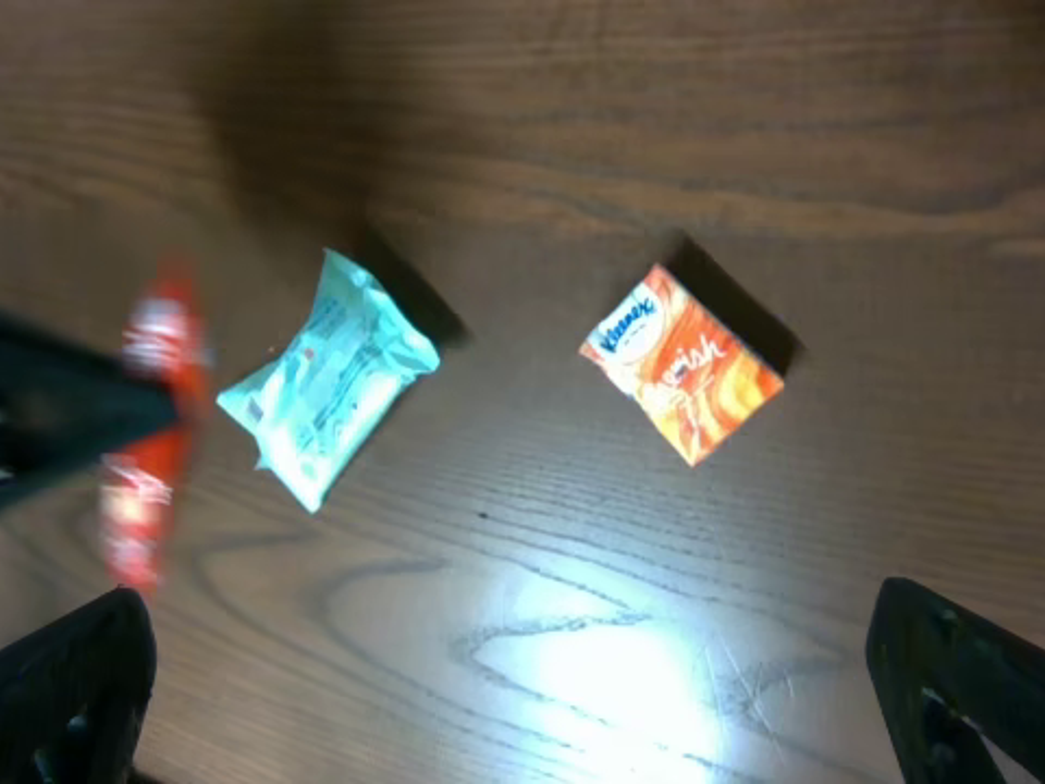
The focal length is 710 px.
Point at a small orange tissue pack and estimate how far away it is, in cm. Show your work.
Pixel: (675, 360)
Edges: (620, 306), (739, 424)
Size in the image = sqrt((739 - 620)^2 + (424 - 306)^2) = 168 px
Actual size ≈ 6.9 cm
Distance = focal length * actual size / size in the image = 710 * 6.9 / 168 = 29.2 cm
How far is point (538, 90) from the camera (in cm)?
34.2
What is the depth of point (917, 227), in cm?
28.7
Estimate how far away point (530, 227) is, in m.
0.348
